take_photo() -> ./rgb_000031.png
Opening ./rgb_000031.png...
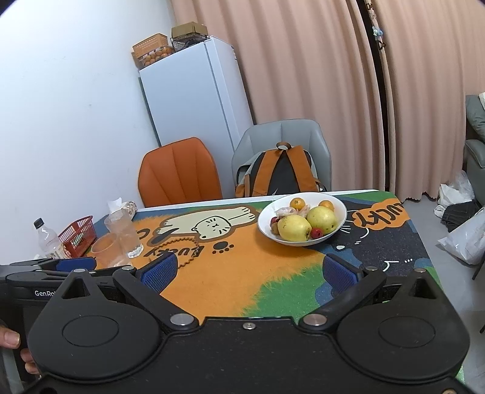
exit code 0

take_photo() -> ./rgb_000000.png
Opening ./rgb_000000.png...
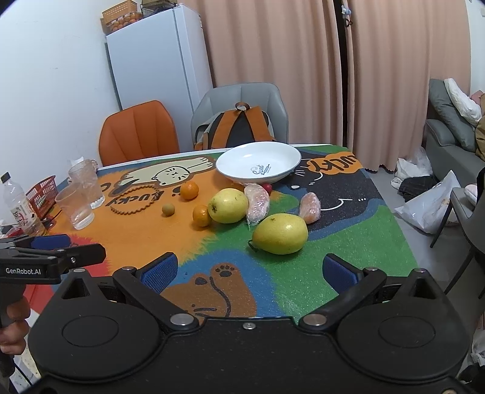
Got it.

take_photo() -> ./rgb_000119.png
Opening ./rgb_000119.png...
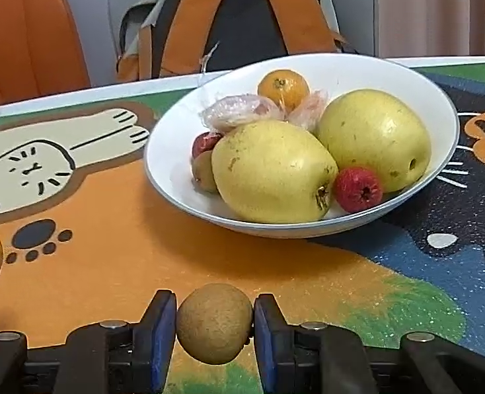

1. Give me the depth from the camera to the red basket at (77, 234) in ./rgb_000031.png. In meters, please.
0.62
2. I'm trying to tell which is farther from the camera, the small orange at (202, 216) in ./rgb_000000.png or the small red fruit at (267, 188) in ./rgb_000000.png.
small red fruit
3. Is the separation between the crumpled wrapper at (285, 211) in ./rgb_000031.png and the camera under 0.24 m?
no
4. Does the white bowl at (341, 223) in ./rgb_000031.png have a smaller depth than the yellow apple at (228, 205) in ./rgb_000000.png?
no
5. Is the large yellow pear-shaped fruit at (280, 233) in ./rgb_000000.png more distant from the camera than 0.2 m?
yes
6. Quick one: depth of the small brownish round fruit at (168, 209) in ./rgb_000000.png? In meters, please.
0.45
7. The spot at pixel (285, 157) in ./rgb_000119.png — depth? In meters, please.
0.25
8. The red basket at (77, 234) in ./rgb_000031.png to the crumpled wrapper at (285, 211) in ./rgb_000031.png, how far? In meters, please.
0.71
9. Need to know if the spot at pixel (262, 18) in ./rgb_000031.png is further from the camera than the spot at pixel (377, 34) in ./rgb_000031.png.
yes
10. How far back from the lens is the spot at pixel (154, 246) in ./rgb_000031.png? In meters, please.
0.60
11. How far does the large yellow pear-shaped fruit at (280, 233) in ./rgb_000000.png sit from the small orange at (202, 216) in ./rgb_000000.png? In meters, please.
0.15
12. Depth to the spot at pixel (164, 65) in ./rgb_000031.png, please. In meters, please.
1.10
